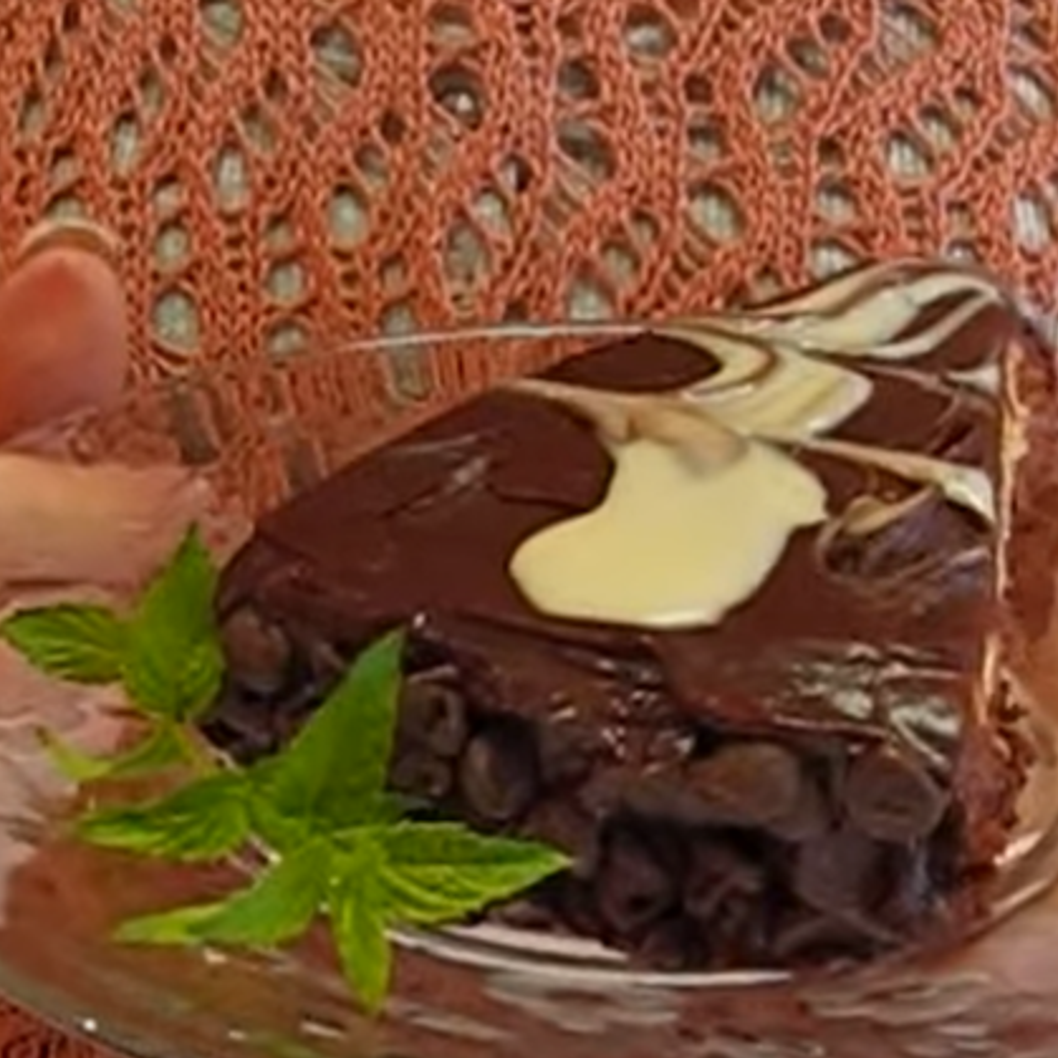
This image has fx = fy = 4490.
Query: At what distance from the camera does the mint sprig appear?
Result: approximately 60.6 centimeters
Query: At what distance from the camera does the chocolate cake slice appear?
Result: approximately 62.7 centimeters
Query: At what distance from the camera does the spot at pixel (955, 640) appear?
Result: approximately 63.3 centimeters
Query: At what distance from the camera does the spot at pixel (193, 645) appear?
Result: approximately 64.0 centimeters
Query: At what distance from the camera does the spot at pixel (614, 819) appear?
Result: approximately 62.2 centimeters
